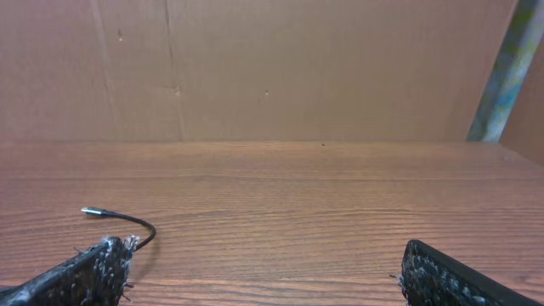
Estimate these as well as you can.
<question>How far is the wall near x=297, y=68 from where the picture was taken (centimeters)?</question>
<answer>57.1 cm</answer>
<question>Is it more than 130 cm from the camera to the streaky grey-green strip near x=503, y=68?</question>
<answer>no</answer>
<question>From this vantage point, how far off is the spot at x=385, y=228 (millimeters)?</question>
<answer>372 mm</answer>
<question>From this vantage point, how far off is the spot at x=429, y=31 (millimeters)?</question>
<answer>541 mm</answer>
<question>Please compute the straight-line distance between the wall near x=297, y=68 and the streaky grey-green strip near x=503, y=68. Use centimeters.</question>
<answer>43.1 cm</answer>
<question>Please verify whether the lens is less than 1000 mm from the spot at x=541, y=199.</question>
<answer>yes</answer>
